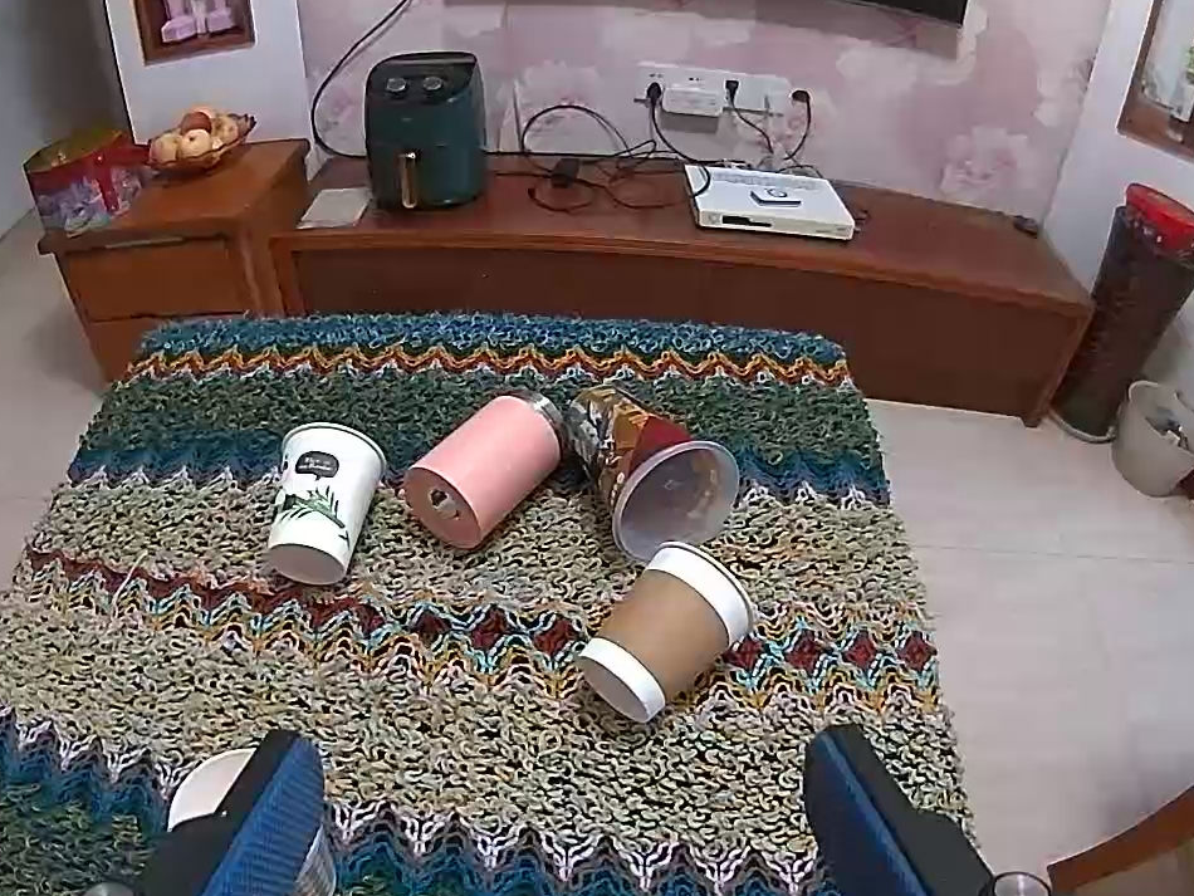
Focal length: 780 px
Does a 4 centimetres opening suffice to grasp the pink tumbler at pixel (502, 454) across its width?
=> no
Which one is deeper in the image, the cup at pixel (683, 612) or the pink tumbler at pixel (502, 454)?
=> The pink tumbler lies farther out.
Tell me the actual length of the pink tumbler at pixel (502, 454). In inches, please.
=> It comes to about 4.6 inches.
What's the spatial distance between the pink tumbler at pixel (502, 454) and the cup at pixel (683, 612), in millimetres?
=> My estimate is 160 millimetres.
